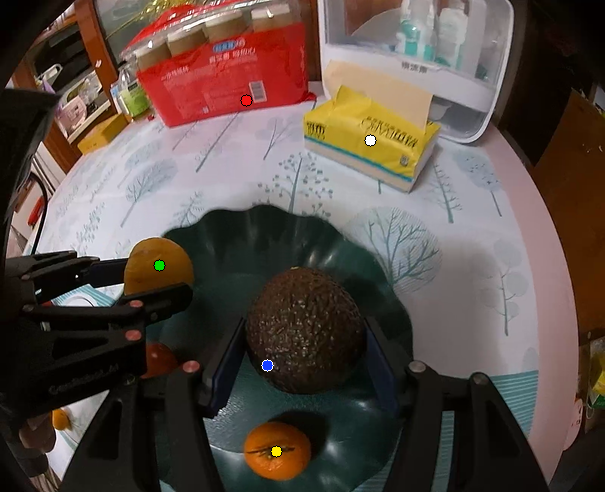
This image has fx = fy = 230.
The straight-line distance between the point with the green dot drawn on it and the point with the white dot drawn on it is 0.202 meters.
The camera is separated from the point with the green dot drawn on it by 0.125 meters.
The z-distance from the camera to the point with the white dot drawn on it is 0.189 meters.
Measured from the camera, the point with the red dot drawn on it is 0.303 meters away.
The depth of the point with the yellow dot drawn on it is 0.090 meters.
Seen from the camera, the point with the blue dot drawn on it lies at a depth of 0.091 meters.
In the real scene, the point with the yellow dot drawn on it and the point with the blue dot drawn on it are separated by 0.054 meters, point to point.
